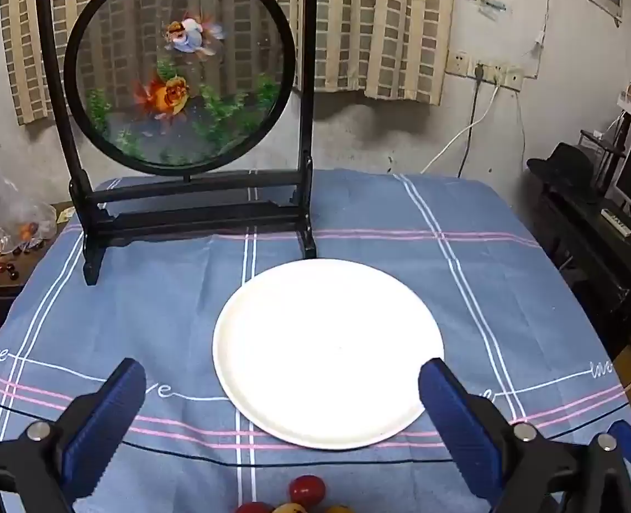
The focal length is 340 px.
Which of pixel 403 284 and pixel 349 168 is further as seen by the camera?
pixel 349 168

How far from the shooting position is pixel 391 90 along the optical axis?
0.87 meters

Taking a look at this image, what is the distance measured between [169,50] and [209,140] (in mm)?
135

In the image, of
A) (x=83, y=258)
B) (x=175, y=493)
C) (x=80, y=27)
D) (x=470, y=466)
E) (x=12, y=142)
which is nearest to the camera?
(x=470, y=466)

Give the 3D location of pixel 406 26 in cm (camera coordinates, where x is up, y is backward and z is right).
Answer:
(66.1, -79.2, 28.2)

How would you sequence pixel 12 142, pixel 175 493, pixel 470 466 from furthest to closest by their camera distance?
pixel 12 142, pixel 175 493, pixel 470 466

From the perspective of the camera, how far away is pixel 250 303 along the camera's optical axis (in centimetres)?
40.0

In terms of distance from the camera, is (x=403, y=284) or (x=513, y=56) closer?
(x=403, y=284)

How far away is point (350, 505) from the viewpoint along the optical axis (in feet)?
0.81

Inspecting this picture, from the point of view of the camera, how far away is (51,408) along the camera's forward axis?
0.26 m

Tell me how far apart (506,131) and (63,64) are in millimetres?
1359

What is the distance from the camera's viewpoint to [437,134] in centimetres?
111.3

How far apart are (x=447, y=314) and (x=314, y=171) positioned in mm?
404

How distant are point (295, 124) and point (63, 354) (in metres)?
0.97

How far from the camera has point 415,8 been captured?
2.456ft

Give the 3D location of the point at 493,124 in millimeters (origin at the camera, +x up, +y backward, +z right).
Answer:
(493, -1087, 683)

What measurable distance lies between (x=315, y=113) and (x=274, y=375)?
3.033 ft

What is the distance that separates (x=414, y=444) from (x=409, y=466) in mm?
26

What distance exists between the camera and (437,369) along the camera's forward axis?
10.0cm

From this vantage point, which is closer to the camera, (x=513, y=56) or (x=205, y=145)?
(x=205, y=145)

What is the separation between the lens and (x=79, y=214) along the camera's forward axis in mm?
405

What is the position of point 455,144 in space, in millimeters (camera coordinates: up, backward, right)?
(408, -1120, 519)

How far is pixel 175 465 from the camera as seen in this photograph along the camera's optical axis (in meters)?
0.26
